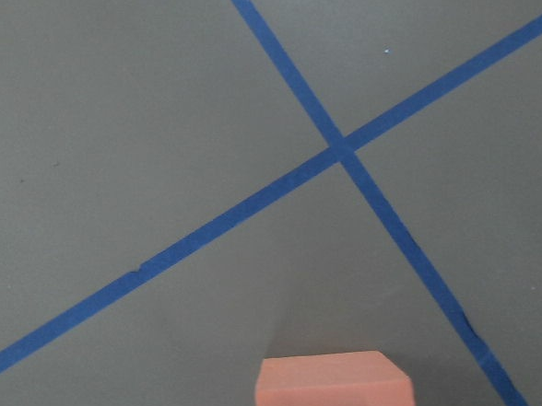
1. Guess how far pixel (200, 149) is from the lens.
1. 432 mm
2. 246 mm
2
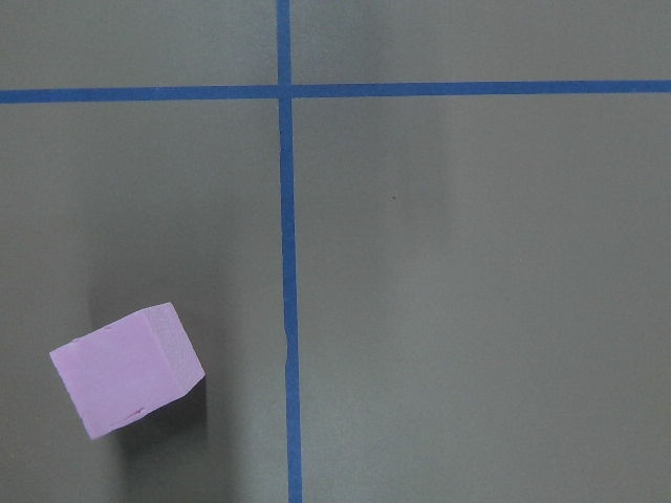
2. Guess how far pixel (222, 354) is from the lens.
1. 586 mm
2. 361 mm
2
